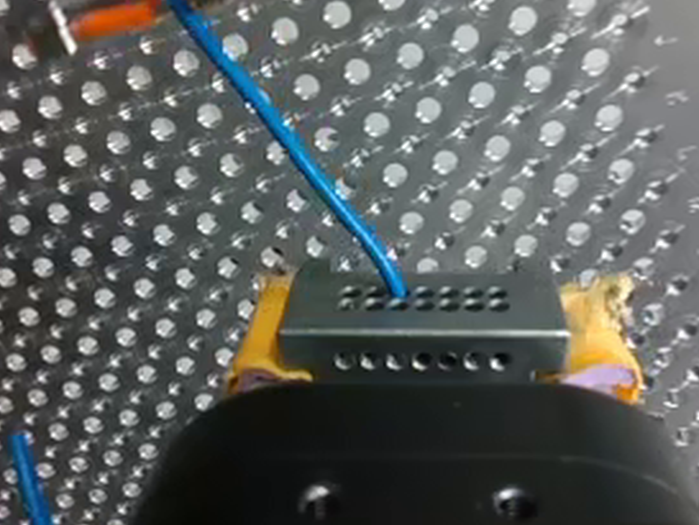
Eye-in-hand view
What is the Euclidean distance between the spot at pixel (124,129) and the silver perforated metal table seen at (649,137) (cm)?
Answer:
Approximately 20.2cm.
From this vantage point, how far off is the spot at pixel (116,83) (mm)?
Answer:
Approximately 304mm.
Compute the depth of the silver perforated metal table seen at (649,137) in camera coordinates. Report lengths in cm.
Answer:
It's roughly 28.6cm from the lens.
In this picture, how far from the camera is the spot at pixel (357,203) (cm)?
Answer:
Approximately 31.1cm.
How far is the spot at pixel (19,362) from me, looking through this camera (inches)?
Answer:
The spot at pixel (19,362) sits about 14.7in away.
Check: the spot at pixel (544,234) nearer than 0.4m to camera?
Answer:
yes
